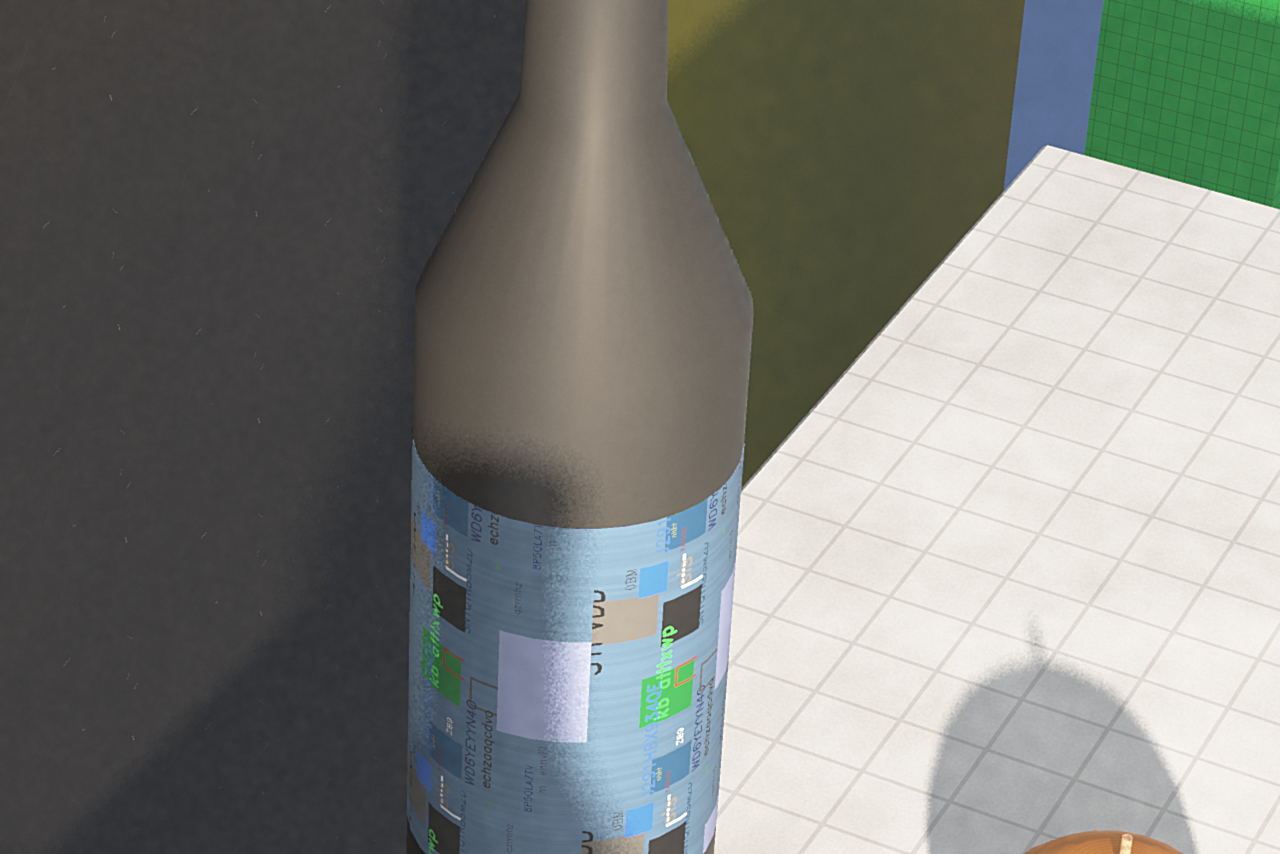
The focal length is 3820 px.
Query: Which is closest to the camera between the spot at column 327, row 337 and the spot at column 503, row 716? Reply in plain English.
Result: The spot at column 503, row 716 is closer to the camera.
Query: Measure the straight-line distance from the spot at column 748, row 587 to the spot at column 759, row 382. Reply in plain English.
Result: Around 1268 mm.
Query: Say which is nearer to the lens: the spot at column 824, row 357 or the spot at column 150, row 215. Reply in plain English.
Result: Going with the spot at column 150, row 215.
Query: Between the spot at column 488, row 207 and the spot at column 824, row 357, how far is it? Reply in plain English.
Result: Somewhere around 1627 mm.
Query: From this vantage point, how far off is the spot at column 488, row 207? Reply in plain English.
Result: Its depth is about 827 mm.
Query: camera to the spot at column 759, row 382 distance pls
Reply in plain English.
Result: The spot at column 759, row 382 sits about 2348 mm away.
